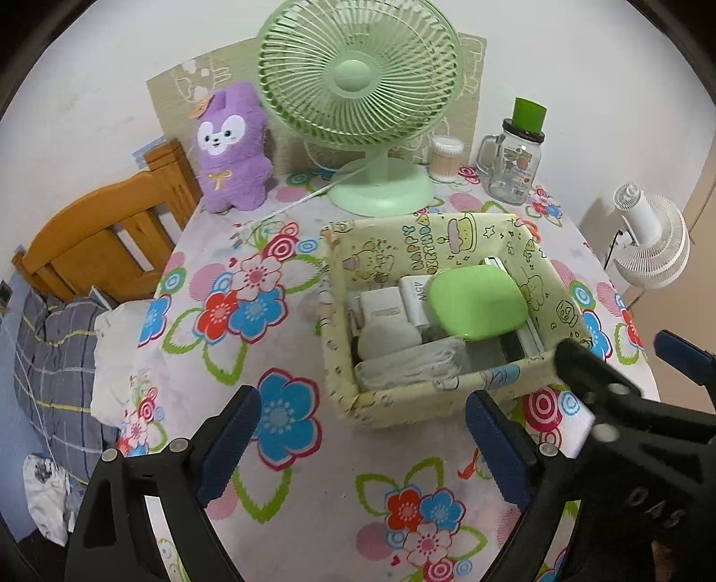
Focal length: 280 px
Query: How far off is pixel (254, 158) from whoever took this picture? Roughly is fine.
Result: Around 14 inches
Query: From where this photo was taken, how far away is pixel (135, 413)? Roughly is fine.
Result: Around 9 inches
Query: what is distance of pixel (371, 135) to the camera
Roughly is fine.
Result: Around 10 inches
